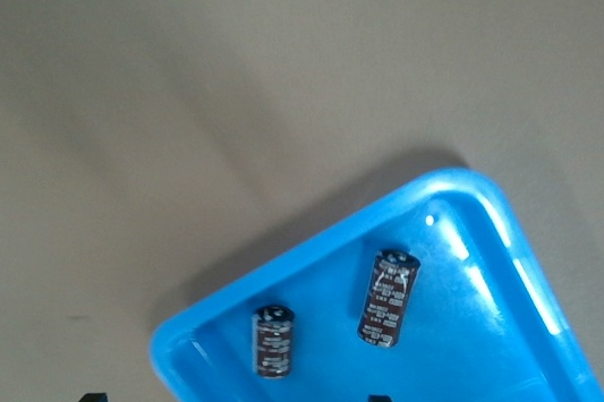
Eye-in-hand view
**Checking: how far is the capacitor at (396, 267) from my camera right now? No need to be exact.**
~28 cm

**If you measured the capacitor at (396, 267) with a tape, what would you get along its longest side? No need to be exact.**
~7 cm

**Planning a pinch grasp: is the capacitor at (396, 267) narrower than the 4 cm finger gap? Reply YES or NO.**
YES

